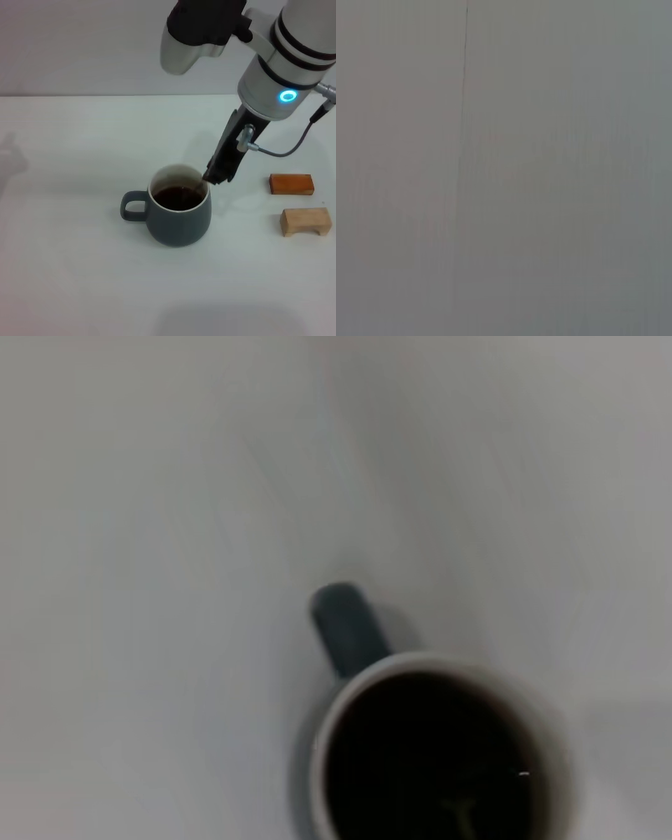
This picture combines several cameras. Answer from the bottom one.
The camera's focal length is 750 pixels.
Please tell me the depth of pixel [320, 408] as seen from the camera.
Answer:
about 34.8 centimeters
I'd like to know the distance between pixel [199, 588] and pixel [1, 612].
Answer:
about 8.1 centimeters
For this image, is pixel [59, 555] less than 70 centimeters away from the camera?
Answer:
yes
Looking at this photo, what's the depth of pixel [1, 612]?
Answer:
about 31.2 centimeters
